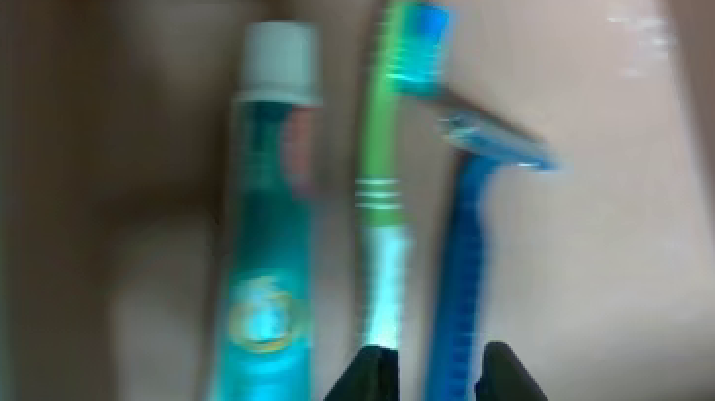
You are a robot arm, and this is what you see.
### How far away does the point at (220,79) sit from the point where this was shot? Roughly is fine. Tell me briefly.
Its depth is about 0.18 metres.

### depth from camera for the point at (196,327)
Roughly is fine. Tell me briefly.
0.18 metres, roughly.

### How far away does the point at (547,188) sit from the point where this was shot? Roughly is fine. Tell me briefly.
That's 0.20 metres.

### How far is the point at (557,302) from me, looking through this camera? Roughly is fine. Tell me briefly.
0.19 metres or so.

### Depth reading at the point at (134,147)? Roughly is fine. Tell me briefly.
Its depth is about 0.18 metres.

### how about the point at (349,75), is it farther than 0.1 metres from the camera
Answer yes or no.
Yes.

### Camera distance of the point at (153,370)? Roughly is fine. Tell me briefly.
It's about 0.17 metres away.

